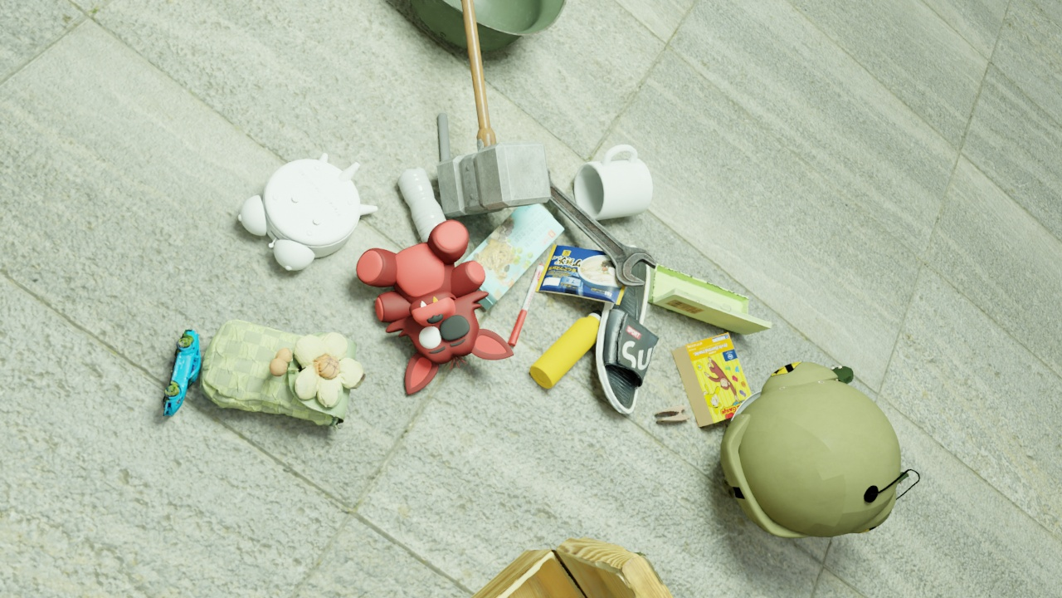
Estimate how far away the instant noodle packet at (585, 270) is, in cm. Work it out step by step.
Endpoints: (542, 275), (622, 288)
Actual size ≈ 12.2 cm
Size in pixels = √((622 − 542)² + (288 − 275)²) = 81 px
Focal length ≈ 760 px
Distance from the camera = focal length × actual size / size in pixels = 760 × 12.2 / 81 = 114.5 cm
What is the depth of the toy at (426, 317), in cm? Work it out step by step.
Endpoints: (369, 249), (423, 388)
Actual size ≈ 20.0 cm
Size in pixels = √((423 − 369)² + (388 − 249)²) = 149 px
Distance from the camera = focal length × actual size / size in pixels = 760 × 20.0 / 149 = 102.0 cm
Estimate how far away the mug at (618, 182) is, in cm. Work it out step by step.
Endpoints: (573, 183), (653, 183)
Actual size ≈ 12.5 cm
Size in pixels = 653 − 573 = 80 px
Distance from the camera = focal length × actual size / size in pixels = 760 × 12.5 / 80 = 118.8 cm
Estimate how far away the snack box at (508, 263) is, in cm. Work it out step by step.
Endpoints: (480, 303), (560, 224)
Actual size ≈ 16.7 cm
Size in pixels = √((560 − 480)² + (303 − 224)²) = 112 px
Distance from the camera = focal length × actual size / size in pixels = 760 × 16.7 / 112 = 113.3 cm
